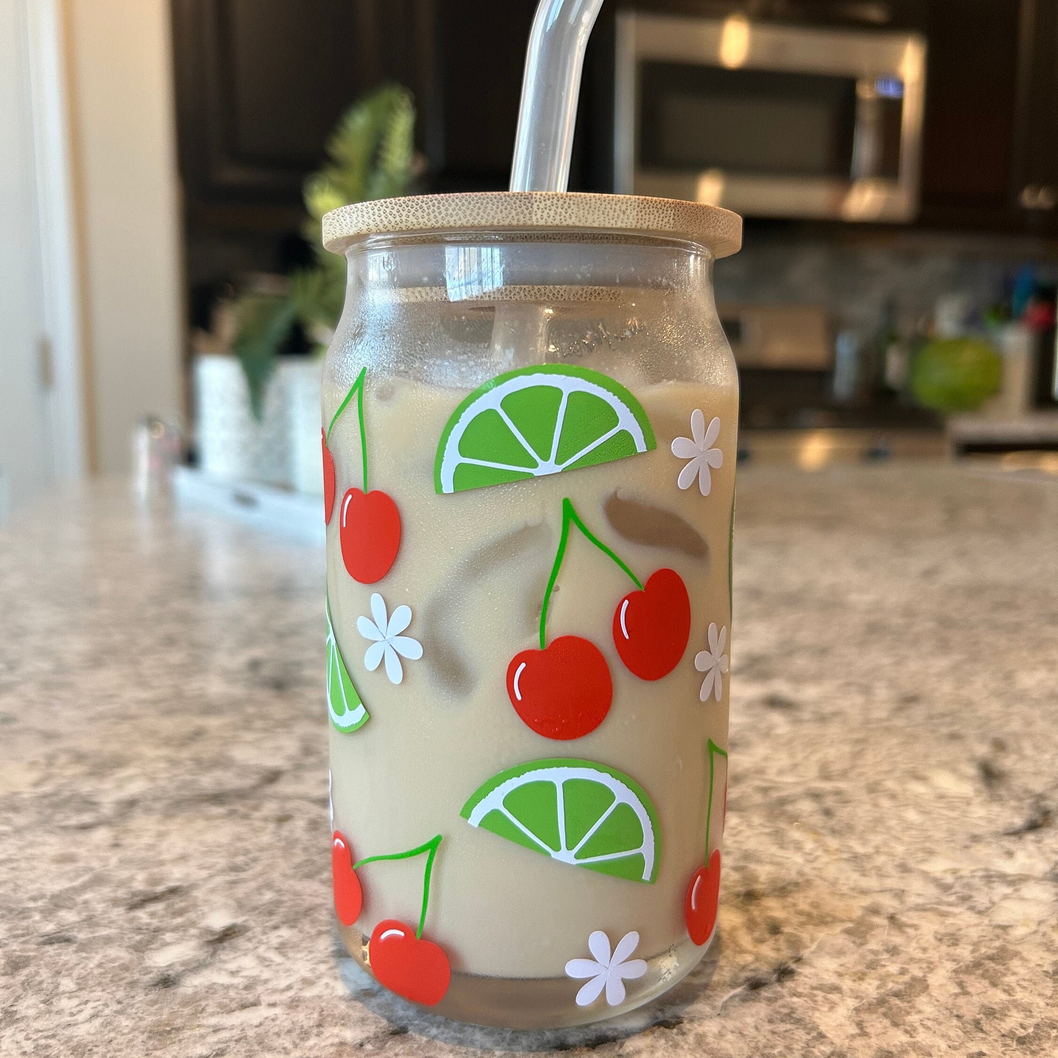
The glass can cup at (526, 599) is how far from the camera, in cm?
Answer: Roughly 27.4 centimetres.
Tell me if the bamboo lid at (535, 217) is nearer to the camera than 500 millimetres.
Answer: yes
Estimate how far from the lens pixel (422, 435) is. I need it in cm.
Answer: Depth: 27.5 centimetres.
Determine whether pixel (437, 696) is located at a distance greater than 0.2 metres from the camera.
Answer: yes
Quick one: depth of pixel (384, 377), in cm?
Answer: I'd say 28.0 centimetres.
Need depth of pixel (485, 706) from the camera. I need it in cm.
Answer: Pixel (485, 706) sits about 27.8 centimetres away.
